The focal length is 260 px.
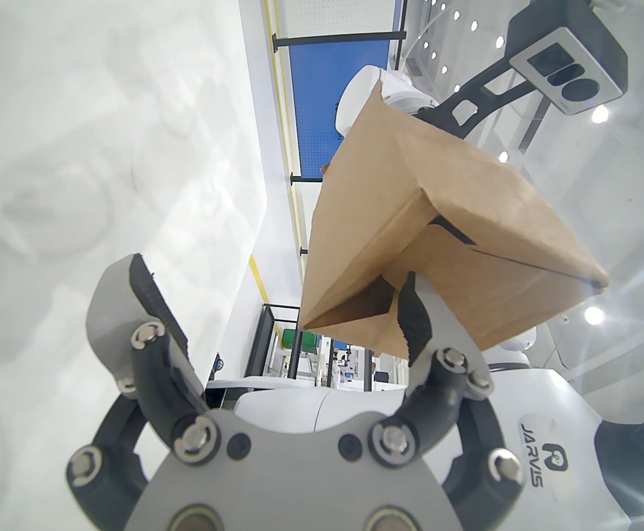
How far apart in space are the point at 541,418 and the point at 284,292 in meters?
3.122

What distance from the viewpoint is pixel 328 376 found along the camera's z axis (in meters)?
2.456

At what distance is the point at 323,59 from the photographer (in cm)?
235.8

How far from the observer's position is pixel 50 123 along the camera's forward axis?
12.9 cm

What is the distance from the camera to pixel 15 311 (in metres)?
0.119

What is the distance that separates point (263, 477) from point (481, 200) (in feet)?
0.300

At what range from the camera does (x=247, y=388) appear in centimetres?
60.4

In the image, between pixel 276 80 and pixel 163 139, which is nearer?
pixel 163 139

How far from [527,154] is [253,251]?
181.22 inches

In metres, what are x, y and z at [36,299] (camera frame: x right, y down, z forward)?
(-0.169, 0.020, 0.131)

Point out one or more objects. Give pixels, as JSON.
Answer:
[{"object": "carton", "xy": [427, 234]}]

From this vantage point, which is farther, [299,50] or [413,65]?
[413,65]

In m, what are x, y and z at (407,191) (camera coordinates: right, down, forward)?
(0.024, -0.021, 0.074)

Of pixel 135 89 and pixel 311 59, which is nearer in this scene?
pixel 135 89

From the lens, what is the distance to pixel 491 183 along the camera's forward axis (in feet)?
0.316

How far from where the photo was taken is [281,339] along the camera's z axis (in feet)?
10.253

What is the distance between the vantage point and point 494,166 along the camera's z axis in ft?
0.375

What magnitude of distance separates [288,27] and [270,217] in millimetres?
1715
